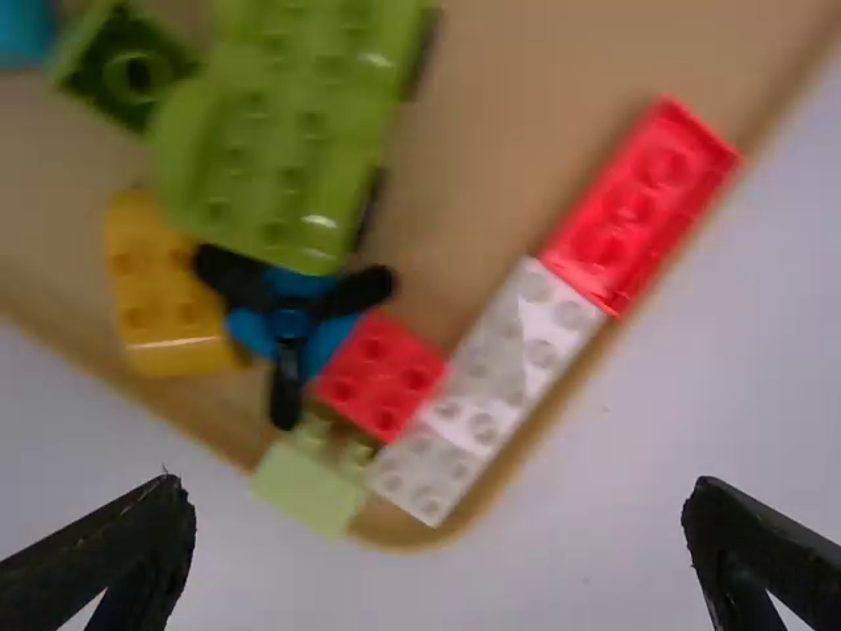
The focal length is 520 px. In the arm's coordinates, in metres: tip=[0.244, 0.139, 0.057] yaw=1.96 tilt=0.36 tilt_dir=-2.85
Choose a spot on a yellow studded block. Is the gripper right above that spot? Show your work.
Yellow studded block: pixel (163, 296)
Where the gripper would land: (426, 408)
Error right in the image ≈ -0.078 m
Error up in the image ≈ 0.036 m
Image right, in the arm's axes = (cos(yaw), sin(yaw)) = (cos(1.96), sin(1.96)) = (-0.379, 0.925)
Image up, in the arm's axes = (-sin(yaw), cos(yaw)) = (-0.925, -0.379)
Move = error right * image right + error up * image up = -0.078 * (-0.379, 0.925) + 0.036 * (-0.925, -0.379) = (-0.004, -0.086) m
Target = tip + move = (0.244, 0.139) + (-0.004, -0.086) = (0.240, 0.053) m
Length of the move = sqrt((-0.004)^2 + (-0.086)^2) = 0.086 m
Lined up (within 0.02 m)? 0.086 >= 0.02, so no
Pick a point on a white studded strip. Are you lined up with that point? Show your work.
White studded strip: pixel (480, 380)
Where the gripper would land: (426, 408)
Error right in the image ≈ 0.018 m
Error up in the image ≈ 0.007 m
Image right, in the arm's axes = (cos(yaw), sin(yaw)) = (cos(1.96), sin(1.96)) = (-0.379, 0.925)
Image up, in the arm's axes = (-sin(yaw), cos(yaw)) = (-0.925, -0.379)
Move = error right * image right + error up * image up = 0.018 * (-0.379, 0.925) + 0.007 * (-0.925, -0.379) = (-0.013, 0.014) m
Target = tip + move = (0.244, 0.139) + (-0.013, 0.014) = (0.231, 0.153) m
Length of the move = sqrt((-0.013)^2 + 0.014^2) = 0.019 m
Lined up (within 0.02 m)? 0.019 < 0.02, so yes
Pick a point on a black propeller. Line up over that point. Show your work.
Black propeller: pixel (289, 324)
Where the gripper would land: (426, 408)
Error right in the image ≈ -0.039 m
Error up in the image ≈ 0.028 m
Image right, in the arm's axes = (cos(yaw), sin(yaw)) = (cos(1.96), sin(1.96)) = (-0.379, 0.925)
Image up, in the arm's axes = (-sin(yaw), cos(yaw)) = (-0.925, -0.379)
Move = error right * image right + error up * image up = -0.039 * (-0.379, 0.925) + 0.028 * (-0.925, -0.379) = (-0.011, -0.047) m
Target = tip + move = (0.244, 0.139) + (-0.011, -0.047) = (0.233, 0.092) m
Length of the move = sqrt((-0.011)^2 + (-0.047)^2) = 0.048 m
Lined up before moving (within 0.02 m)? 0.048 >= 0.02, so no
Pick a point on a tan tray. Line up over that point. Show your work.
Tan tray: pixel (774, 80)
Where the gripper would land: (426, 408)
Error right in the image ≈ 0.118 m
Error up in the image ≈ 0.106 m
Image right, in the arm's axes = (cos(yaw), sin(yaw)) = (cos(1.96), sin(1.96)) = (-0.379, 0.925)
Image up, in the arm's axes = (-sin(yaw), cos(yaw)) = (-0.925, -0.379)
Move = error right * image right + error up * image up = 0.118 * (-0.379, 0.925) + 0.106 * (-0.925, -0.379) = (-0.143, 0.069) m
Target = tip + move = (0.244, 0.139) + (-0.143, 0.069) = (0.101, 0.208) m
Length of the move = sqrt((-0.143)^2 + 0.069^2) = 0.159 m
Lined up before moving (within 0.02 m)? 0.159 >= 0.02, so no
